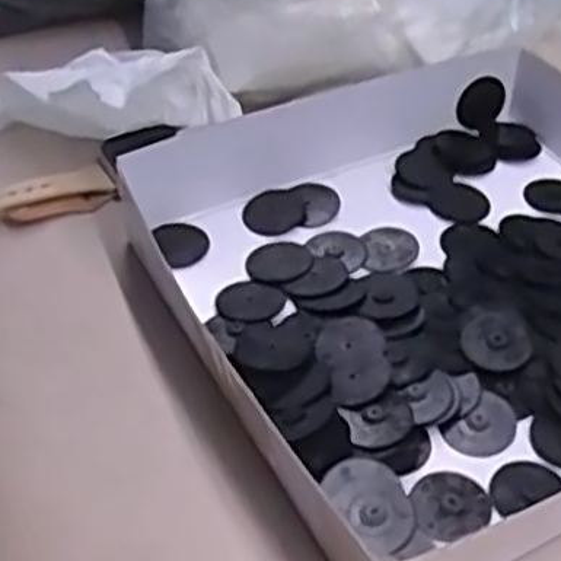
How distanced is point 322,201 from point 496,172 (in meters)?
0.086

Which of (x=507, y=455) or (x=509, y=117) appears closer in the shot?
(x=507, y=455)

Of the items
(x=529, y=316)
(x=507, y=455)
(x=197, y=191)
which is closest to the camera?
(x=507, y=455)

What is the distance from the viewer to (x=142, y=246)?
0.402 m

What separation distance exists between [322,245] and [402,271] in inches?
1.48

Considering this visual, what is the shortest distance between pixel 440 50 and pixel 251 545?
0.264m

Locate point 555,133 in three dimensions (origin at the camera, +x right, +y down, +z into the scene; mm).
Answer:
(131, -70, 441)

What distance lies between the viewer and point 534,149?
1.465 feet

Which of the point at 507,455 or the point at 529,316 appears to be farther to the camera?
the point at 529,316

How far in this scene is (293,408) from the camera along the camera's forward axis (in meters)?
0.325

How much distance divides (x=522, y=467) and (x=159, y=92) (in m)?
0.217

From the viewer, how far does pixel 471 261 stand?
385mm

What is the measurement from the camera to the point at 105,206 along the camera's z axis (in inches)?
16.44

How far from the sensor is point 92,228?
409mm

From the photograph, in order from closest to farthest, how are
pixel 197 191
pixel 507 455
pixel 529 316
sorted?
pixel 507 455, pixel 529 316, pixel 197 191

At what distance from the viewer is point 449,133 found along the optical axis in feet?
1.466

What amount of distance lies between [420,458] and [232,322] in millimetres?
95

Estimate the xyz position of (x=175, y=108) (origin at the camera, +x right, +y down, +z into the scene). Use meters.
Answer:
(-0.045, -0.075, 0.416)

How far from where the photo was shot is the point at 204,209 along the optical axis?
1.345 feet

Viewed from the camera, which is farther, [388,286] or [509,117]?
[509,117]

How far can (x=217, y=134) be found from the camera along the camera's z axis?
1.293 ft

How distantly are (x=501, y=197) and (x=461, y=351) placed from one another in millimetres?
100

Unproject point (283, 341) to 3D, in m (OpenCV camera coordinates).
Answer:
(0.001, 0.023, 0.355)
